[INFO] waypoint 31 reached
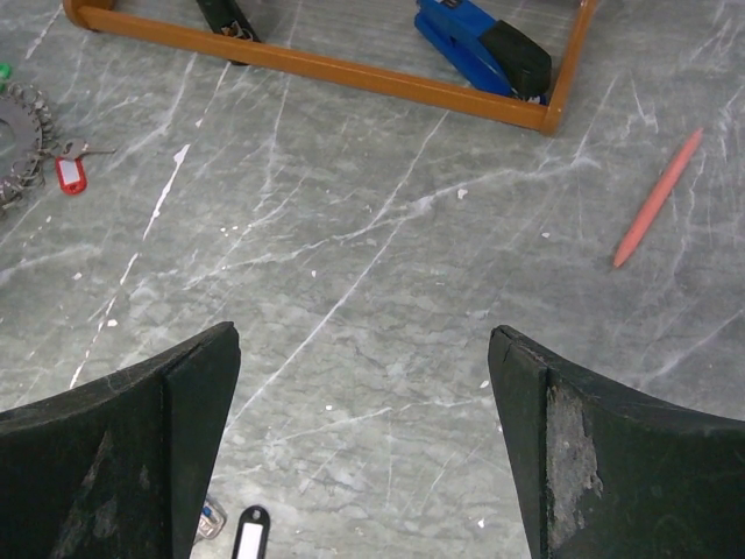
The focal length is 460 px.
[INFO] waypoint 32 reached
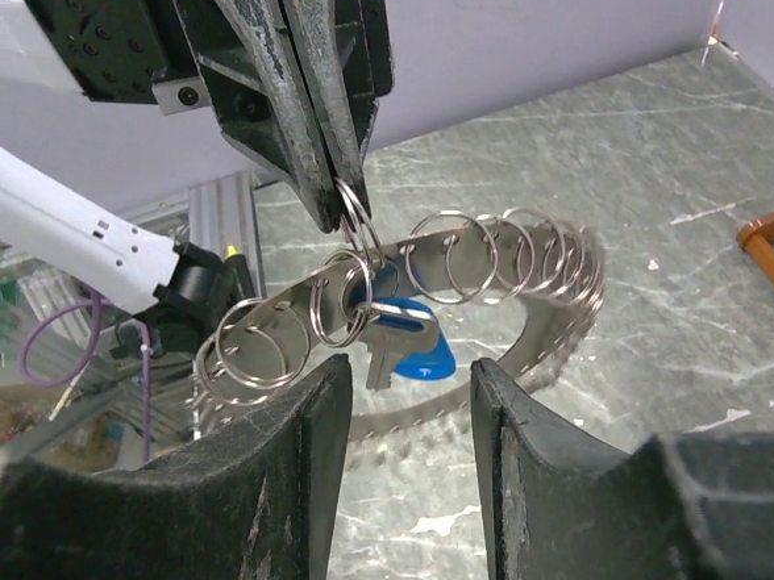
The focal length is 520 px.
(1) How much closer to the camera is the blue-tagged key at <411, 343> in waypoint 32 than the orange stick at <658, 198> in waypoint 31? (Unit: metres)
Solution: 0.214 metres
